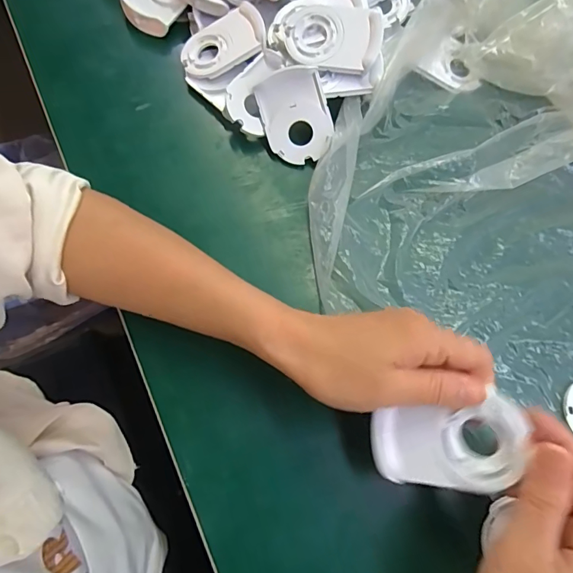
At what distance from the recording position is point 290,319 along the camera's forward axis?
0.267m

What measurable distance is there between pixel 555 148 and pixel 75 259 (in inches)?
14.85

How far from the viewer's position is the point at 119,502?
0.408 meters

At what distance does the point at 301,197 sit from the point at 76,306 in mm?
739

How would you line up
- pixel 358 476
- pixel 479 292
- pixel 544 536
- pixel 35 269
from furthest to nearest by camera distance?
1. pixel 479 292
2. pixel 358 476
3. pixel 35 269
4. pixel 544 536

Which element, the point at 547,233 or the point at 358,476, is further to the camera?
the point at 547,233

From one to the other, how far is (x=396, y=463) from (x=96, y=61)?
0.431m

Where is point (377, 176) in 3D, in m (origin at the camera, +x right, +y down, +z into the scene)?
(0.082, -0.100, 0.378)

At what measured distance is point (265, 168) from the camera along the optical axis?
0.376 metres

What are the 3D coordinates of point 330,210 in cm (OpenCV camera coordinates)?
(3.6, -6.3, 34.5)

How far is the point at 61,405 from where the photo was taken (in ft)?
1.341

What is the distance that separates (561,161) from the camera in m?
0.339

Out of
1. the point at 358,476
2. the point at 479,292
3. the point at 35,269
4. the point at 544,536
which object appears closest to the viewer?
the point at 544,536

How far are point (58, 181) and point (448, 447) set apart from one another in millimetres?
297

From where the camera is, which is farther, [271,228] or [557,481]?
[271,228]

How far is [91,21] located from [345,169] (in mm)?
313

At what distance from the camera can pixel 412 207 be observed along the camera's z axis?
36.4cm

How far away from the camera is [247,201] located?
36.7 centimetres

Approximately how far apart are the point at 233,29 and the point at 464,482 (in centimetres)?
40.3

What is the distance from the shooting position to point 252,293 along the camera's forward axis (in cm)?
27.7

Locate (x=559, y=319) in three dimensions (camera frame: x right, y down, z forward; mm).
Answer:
(214, 24, 338)

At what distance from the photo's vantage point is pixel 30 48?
1.348 feet

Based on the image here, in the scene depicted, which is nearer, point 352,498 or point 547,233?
point 352,498
